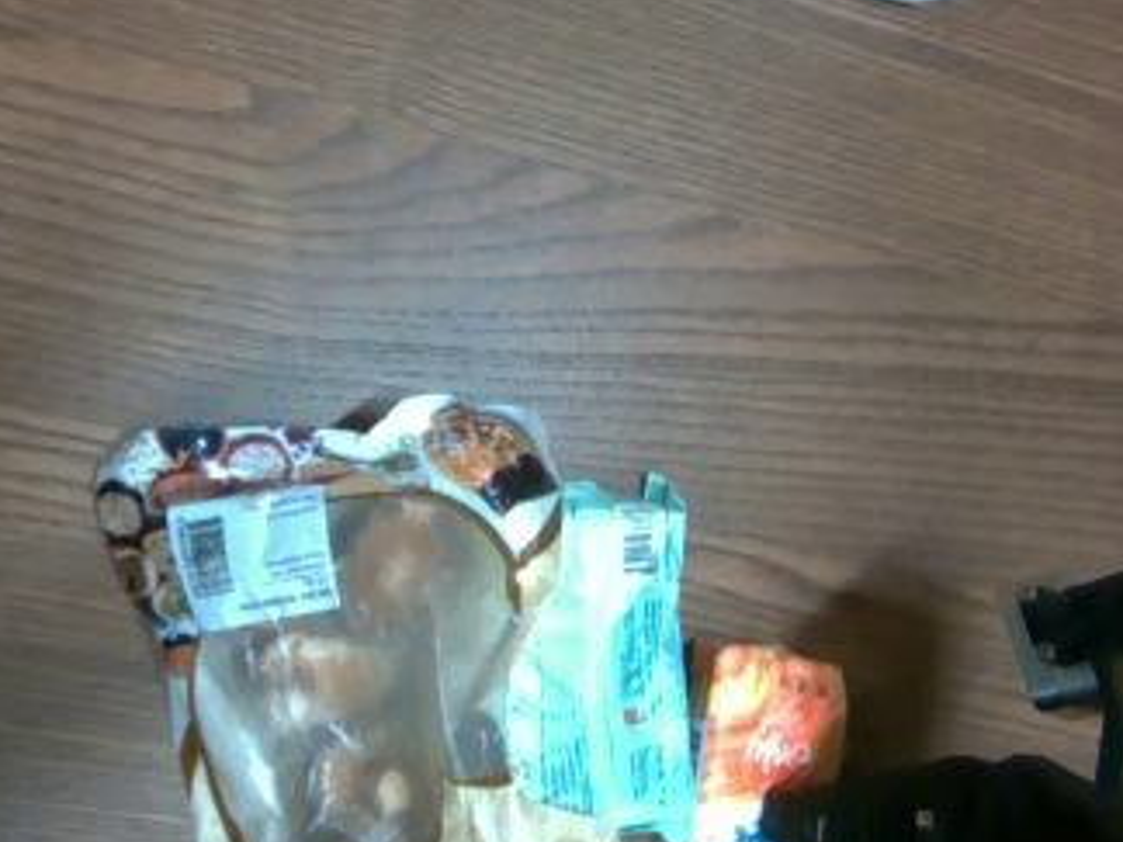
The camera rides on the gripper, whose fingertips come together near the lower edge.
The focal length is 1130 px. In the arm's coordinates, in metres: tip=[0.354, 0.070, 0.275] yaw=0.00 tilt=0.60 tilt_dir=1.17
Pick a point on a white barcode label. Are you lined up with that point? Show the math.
White barcode label: at (258, 569)
Going straight down, the gripper lands at: (212, 591)
Gap right in the picture ≈ 0.013 m
Gap up in the picture ≈ 0.007 m
Picture right, in the arm's axes = (cos(yaw), sin(yaw)) = (cos(0.00), sin(0.00)) = (1.000, 0.000)
Picture up, in the arm's axes = (-sin(yaw), cos(yaw)) = (0.000, 1.000)
Move = gap right × picture right + gap up × picture up = 0.013 × (1.000, 0.000) + 0.007 × (0.000, 1.000) = (0.013, 0.007) m
Goal = tip + move = (0.354, 0.070) + (0.013, 0.007) = (0.367, 0.077) m
Length of the move = √(0.013² + 0.007²) = 0.015 m
Lined up (within 0.02 m)? 0.015 < 0.02, so yes
